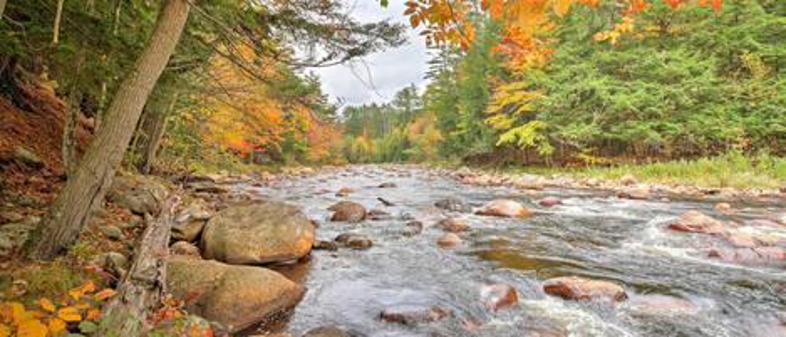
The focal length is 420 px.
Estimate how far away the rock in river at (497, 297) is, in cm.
431.6
